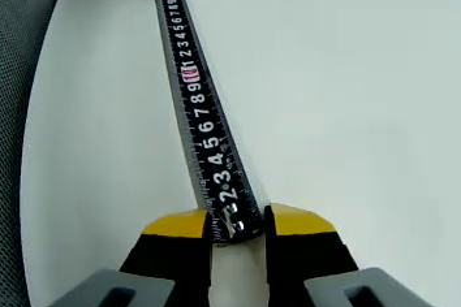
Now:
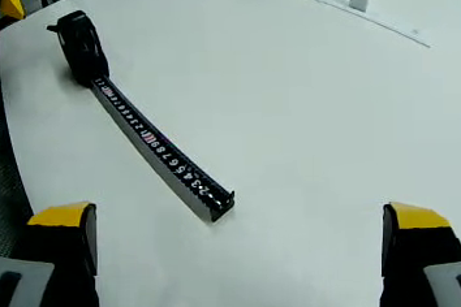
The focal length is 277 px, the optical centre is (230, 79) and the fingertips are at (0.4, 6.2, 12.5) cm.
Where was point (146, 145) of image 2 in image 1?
[180, 84]
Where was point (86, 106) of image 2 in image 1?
[145, 17]
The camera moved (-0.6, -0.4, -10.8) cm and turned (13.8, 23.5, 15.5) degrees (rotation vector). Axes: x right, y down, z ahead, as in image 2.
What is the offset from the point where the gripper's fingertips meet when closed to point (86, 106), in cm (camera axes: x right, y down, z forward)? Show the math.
In image 1: (145, 17)
Lens distortion: too large to triangulate
Estimated depth ≈ 30.2 cm
Right of the camera ≈ -17.4 cm
Down from the camera ≈ 3.2 cm
Offset = (right, down, depth) − fingertips = (-17.4, 3.2, 30.2) − (0.4, 6.2, 12.5) = (-17.8, -3.0, 17.7) cm
Between the fingers? no
